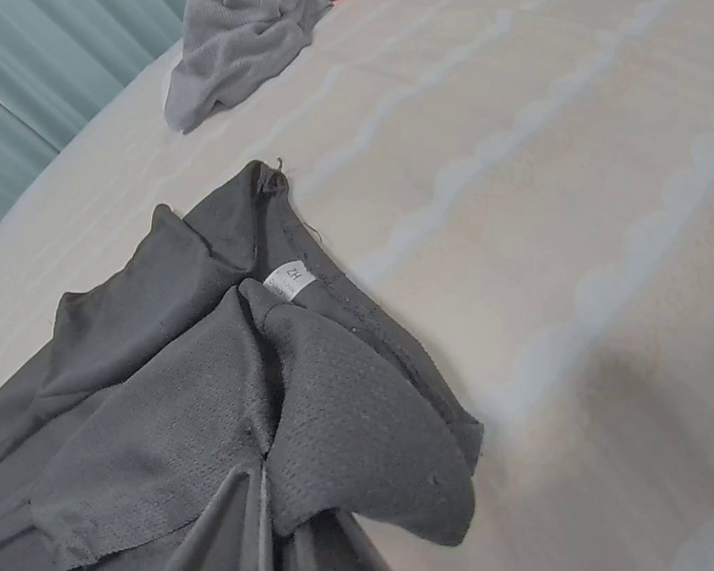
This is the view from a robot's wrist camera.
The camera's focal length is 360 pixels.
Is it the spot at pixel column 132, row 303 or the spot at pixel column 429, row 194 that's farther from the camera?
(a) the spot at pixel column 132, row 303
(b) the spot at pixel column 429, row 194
(a)
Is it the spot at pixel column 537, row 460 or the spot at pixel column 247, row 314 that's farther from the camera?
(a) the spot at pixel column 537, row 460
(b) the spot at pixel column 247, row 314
(b)
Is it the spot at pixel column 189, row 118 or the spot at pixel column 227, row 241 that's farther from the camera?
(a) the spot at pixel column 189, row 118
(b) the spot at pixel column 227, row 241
(a)
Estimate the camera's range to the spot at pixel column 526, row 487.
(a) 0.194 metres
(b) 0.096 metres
(b)
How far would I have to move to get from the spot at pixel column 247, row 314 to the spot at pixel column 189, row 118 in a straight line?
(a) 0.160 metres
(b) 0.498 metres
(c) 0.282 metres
(c)
